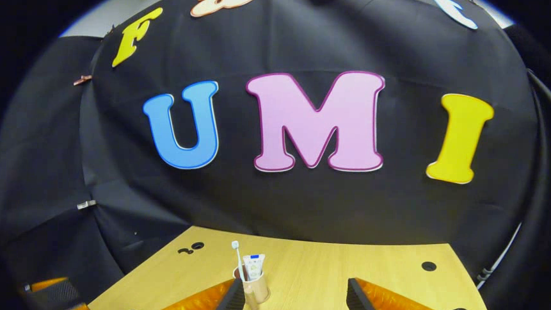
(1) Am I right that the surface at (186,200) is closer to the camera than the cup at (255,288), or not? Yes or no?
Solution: No.
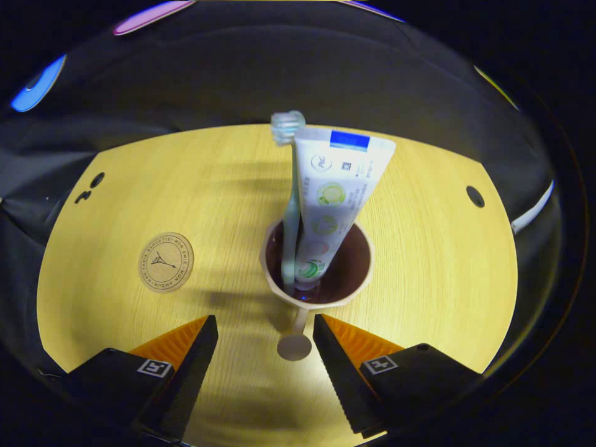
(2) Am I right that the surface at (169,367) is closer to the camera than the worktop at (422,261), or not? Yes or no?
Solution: Yes.
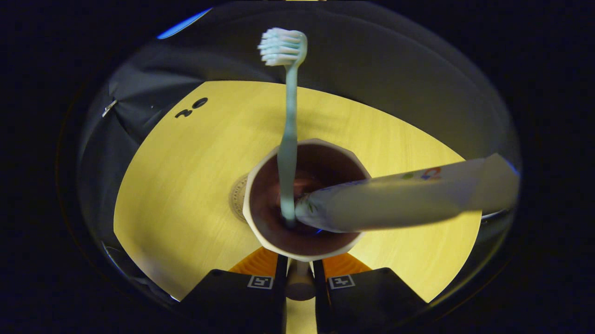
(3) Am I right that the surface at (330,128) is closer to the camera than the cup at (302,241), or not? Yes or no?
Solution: No.
